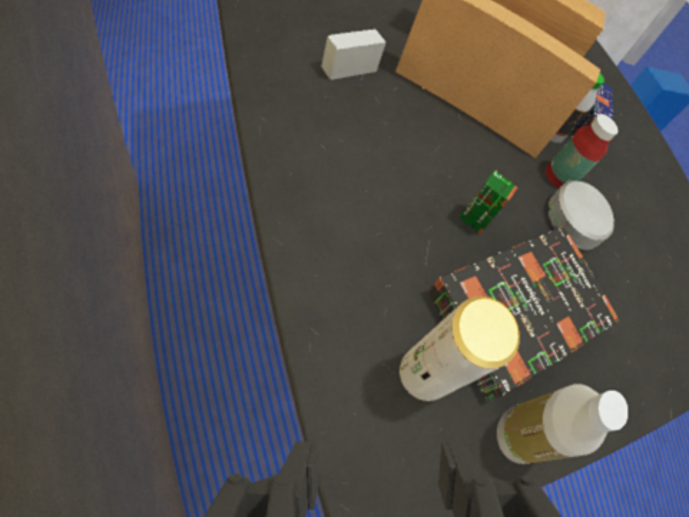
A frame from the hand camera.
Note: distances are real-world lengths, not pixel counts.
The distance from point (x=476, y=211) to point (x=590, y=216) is 16 cm.
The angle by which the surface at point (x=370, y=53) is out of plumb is 0 deg.
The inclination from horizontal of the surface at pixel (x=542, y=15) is 90 deg.
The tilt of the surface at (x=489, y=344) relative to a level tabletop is 0 deg.
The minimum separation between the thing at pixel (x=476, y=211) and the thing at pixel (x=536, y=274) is 4 cm.
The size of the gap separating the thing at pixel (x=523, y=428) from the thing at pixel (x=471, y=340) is 6 cm.
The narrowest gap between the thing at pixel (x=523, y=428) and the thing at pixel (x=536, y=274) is 2 cm.
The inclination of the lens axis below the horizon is 61 deg.
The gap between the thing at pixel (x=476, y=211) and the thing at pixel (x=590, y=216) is 9 cm.
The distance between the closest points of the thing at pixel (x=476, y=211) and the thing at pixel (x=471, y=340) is 15 cm.
